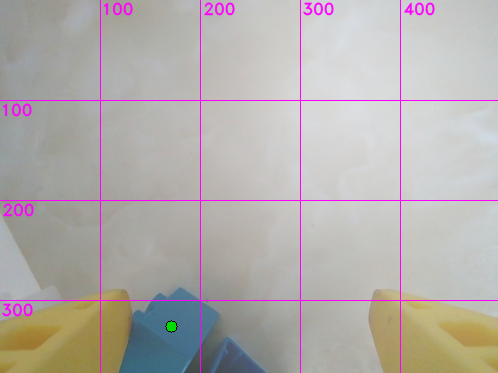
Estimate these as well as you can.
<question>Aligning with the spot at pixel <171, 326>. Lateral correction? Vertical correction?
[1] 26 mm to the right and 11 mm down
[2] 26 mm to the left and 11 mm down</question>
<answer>[2]</answer>
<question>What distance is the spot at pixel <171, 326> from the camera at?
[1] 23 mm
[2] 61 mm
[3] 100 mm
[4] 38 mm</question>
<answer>[3]</answer>
